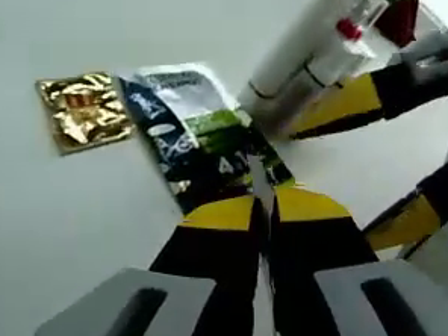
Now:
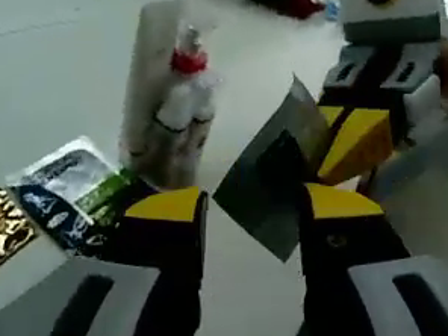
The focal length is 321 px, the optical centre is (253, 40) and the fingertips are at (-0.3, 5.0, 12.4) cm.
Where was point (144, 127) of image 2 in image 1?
[288, 73]
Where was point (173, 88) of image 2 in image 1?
[333, 46]
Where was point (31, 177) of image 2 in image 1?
[143, 78]
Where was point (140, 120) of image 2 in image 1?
[285, 65]
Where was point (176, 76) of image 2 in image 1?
[338, 37]
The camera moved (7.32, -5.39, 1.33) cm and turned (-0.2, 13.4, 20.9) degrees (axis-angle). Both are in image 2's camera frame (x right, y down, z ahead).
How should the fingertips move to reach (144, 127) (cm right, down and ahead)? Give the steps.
Match in image 1: (288, 73)
Lens distortion: too large to triangulate
Depth by eye ~ 27.5 cm
Right of the camera ~ -10.0 cm
Down from the camera ~ 8.1 cm
Offset = (right, down, depth) - fingertips = (-10.0, 8.1, 27.5) - (-0.3, 5.0, 12.4) = (-9.7, 3.1, 15.1) cm
Would the fingertips close on that exact spot? no
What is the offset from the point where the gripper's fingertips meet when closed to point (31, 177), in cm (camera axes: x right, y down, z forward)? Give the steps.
Match in image 1: (143, 78)
Lens distortion: too large to triangulate
Depth by eye ~ 23.1 cm
Right of the camera ~ -21.2 cm
Down from the camera ~ 13.2 cm
Offset = (right, down, depth) - fingertips = (-21.2, 13.2, 23.1) - (-0.3, 5.0, 12.4) = (-20.9, 8.2, 10.7) cm
Would the fingertips close on that exact spot? no
